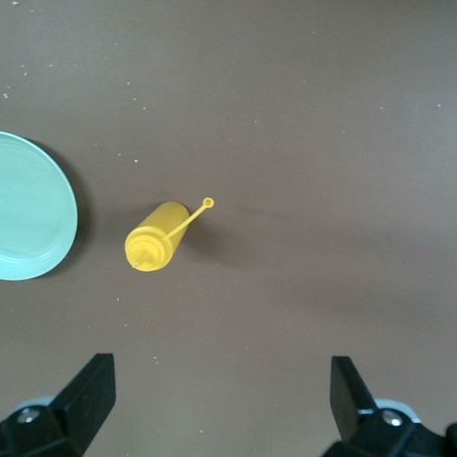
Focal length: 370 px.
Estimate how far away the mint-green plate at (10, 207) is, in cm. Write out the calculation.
Actual size ≈ 19.6 cm
Opposite edges: (10, 134), (10, 279)
Size in the image = 279 - 134 = 145 px
Depth = focal length × actual size / size in the image = 370 × 19.6 / 145 = 50.0 cm
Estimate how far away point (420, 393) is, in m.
0.573
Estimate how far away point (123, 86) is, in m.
0.459
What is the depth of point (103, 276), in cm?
52.7
